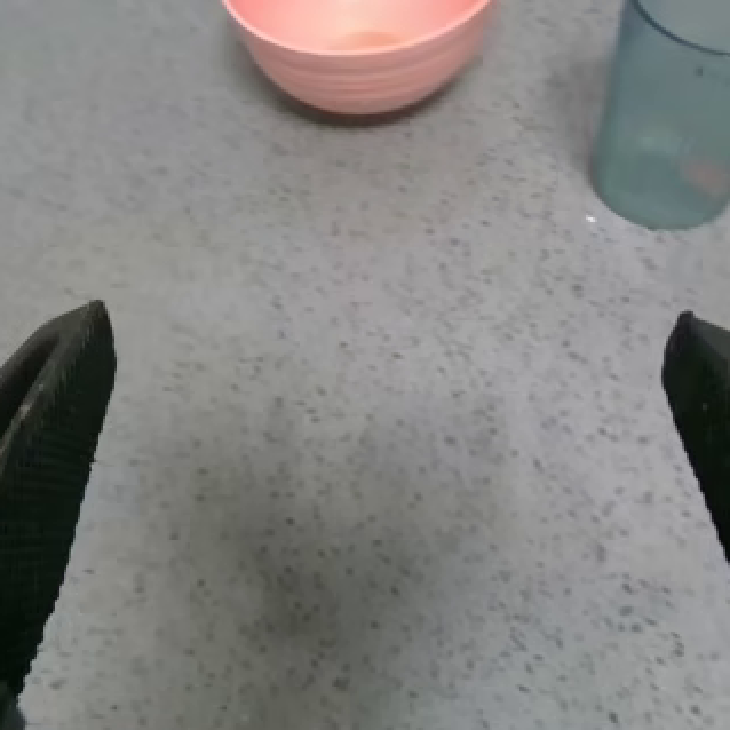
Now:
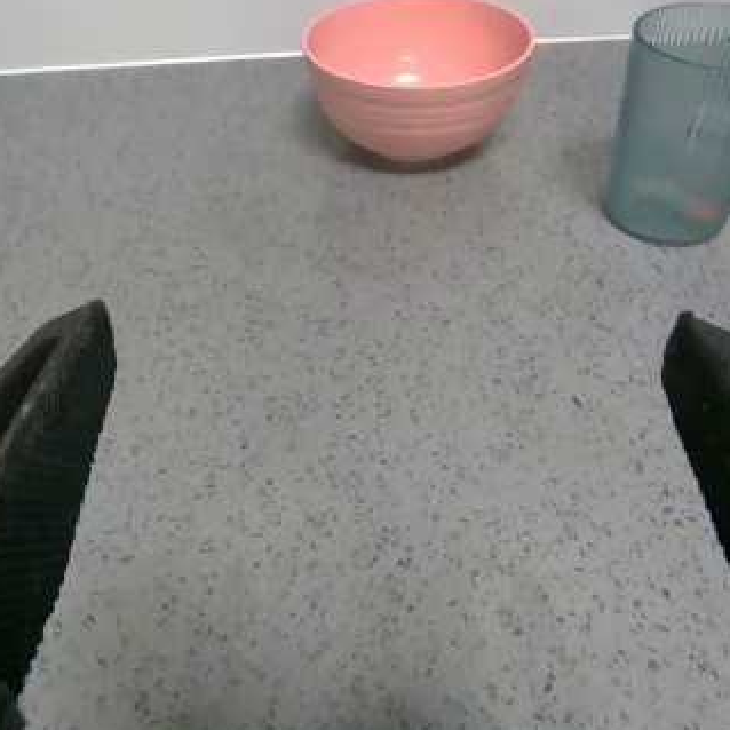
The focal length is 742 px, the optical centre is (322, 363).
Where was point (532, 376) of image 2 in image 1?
[490, 431]
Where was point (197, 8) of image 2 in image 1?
out of view
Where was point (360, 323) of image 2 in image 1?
[300, 362]
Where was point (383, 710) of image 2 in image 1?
out of view
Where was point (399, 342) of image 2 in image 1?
[343, 387]
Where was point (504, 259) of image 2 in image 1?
[469, 258]
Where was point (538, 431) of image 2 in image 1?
[493, 509]
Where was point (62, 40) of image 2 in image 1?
out of view
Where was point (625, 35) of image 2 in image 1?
out of view
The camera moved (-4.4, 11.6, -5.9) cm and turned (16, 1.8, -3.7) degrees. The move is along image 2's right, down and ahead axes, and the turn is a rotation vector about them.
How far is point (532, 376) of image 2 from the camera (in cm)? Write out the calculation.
Same point in image 1: (490, 431)
Lens distortion: small
With the camera's turn undone = (490, 431) rotated by (-16, -1.8, 3.7) degrees = (464, 661)
Shift in y = 661 − 376 = 285 px
Pixels from centre = 661 − 363 = 298 px
Depth = (focal length × move down − pixels from centre × move ahead) ÷ shift = (742 × 11.6 − 298 × (-5.9)) ÷ 285 = (8607.2 − (-1758.2)) ÷ 285 = 10365.4 ÷ 285 = 36.4 cm
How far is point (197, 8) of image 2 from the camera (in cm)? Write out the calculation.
Same point in image 1: out of view, so can't triangulate
Depth by eye ≈ 61.5 cm
